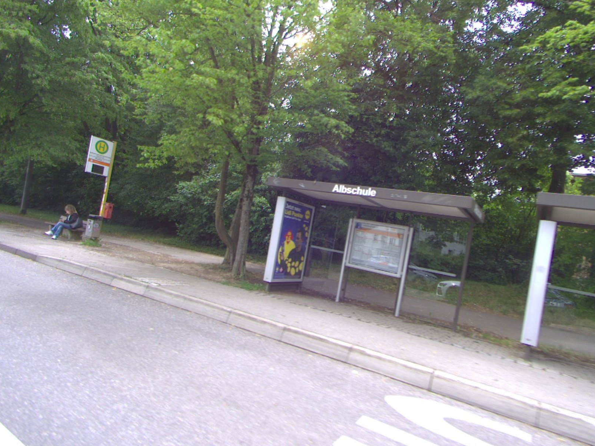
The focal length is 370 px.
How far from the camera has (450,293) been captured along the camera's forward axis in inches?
474

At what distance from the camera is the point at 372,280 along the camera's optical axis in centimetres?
1329

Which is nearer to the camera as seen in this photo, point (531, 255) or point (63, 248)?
point (63, 248)

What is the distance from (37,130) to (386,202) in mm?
16576

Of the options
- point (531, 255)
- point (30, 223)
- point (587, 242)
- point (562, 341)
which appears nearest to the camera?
point (562, 341)

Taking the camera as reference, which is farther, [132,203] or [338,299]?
[132,203]

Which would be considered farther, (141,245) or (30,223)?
(30,223)

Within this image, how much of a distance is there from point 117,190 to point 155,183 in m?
3.20

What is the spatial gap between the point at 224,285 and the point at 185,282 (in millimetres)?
885

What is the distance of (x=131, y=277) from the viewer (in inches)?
280

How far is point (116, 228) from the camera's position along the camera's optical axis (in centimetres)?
2394

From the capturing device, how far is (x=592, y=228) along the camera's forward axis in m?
6.16

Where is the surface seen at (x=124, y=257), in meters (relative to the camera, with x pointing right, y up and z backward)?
(-5.06, -0.98, -11.13)

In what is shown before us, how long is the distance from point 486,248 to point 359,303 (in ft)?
36.2

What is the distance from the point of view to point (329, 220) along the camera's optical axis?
576 inches

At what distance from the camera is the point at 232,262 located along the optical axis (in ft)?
35.5

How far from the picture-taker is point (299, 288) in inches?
367

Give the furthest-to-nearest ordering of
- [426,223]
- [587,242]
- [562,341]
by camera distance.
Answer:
[426,223] → [587,242] → [562,341]

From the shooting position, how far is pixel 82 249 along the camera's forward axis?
1141cm

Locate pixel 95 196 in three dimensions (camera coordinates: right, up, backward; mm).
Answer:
(-14075, 1807, -26783)

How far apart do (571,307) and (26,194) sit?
35.4 m

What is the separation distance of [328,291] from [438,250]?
6110 mm

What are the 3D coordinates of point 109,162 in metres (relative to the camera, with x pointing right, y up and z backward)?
(-6.37, 1.99, -13.05)
